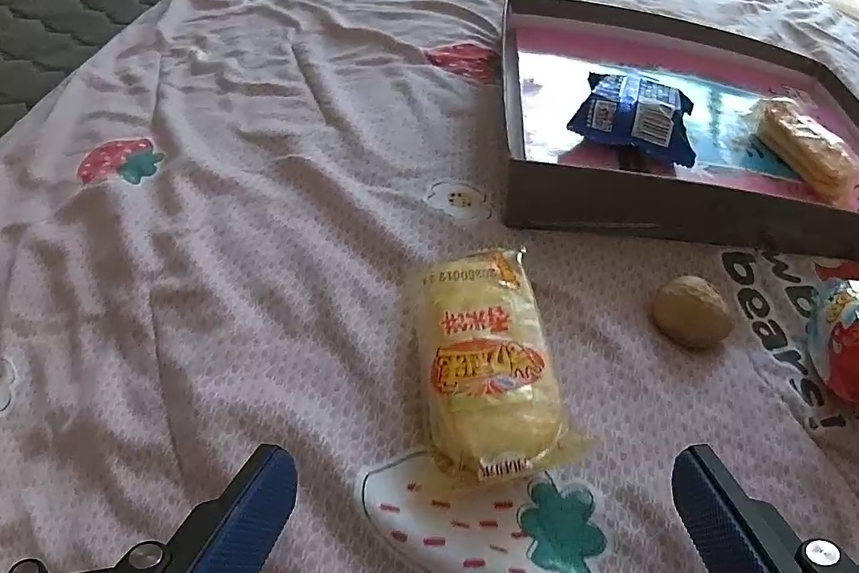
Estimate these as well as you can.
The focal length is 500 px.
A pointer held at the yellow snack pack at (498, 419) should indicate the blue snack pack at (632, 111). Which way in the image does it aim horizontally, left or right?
right
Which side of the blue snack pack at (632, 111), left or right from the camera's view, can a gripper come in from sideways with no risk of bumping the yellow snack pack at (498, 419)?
right
